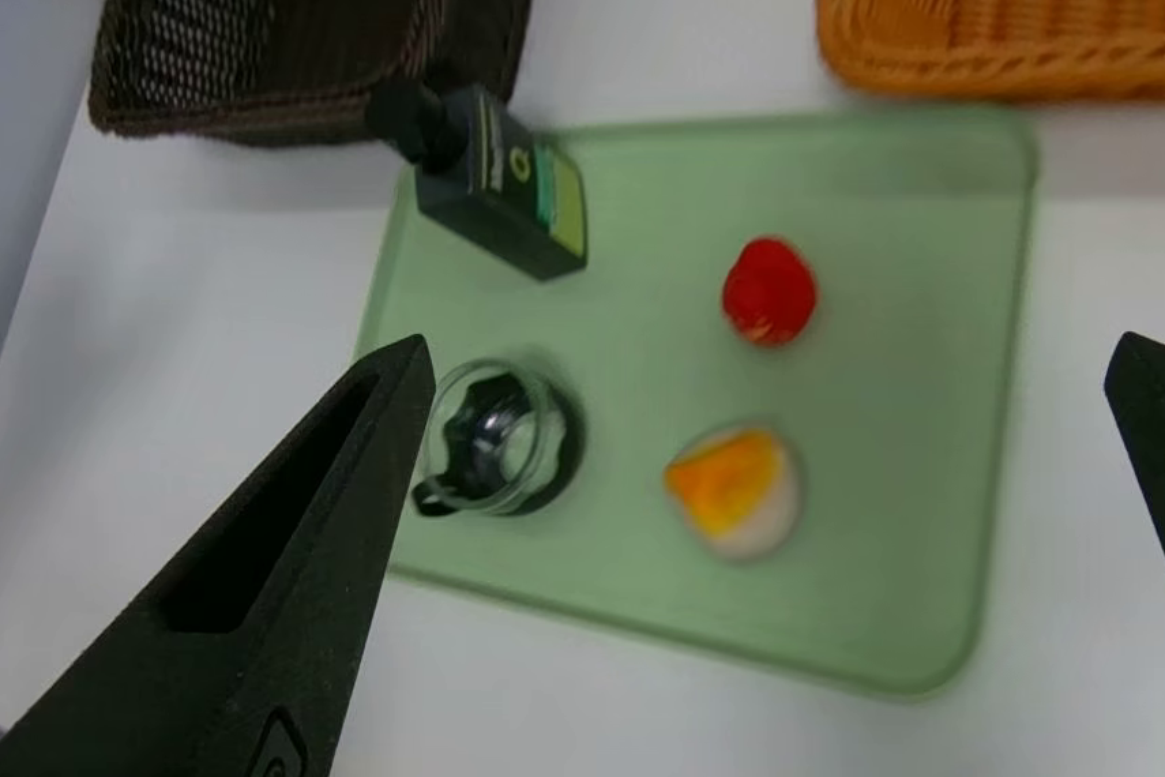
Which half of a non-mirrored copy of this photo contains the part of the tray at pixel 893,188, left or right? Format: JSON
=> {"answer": "right"}
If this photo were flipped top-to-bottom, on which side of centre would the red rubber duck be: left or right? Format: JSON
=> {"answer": "right"}
